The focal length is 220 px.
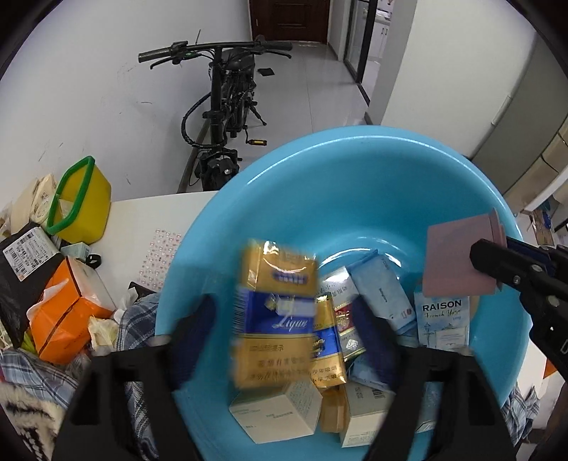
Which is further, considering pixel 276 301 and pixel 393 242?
pixel 393 242

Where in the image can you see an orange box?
(67, 312)

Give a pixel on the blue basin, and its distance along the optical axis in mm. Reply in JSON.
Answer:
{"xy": [355, 184], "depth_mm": 150}

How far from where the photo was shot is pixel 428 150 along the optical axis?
0.122m

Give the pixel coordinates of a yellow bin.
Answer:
(83, 202)

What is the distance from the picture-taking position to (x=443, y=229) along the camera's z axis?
0.132 meters

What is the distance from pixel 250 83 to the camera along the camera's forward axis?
3.454 ft

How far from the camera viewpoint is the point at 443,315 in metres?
0.152

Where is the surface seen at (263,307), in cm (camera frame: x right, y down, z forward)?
(-1.1, 3.8, 11.9)

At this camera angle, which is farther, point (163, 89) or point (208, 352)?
point (163, 89)

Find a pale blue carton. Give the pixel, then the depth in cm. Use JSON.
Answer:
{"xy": [445, 322], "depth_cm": 15.0}

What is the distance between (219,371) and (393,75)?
149.7cm

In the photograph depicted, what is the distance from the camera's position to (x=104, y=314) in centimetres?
20.0

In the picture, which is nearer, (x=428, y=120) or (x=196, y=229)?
(x=196, y=229)

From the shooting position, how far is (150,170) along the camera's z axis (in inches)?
33.19

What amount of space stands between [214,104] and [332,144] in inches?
27.33

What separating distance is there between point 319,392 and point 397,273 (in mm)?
135

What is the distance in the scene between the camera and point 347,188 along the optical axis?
152 millimetres

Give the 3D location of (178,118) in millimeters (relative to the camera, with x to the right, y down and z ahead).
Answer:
(-604, -697, 1008)

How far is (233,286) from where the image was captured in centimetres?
14.0

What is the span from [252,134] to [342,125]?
679 mm
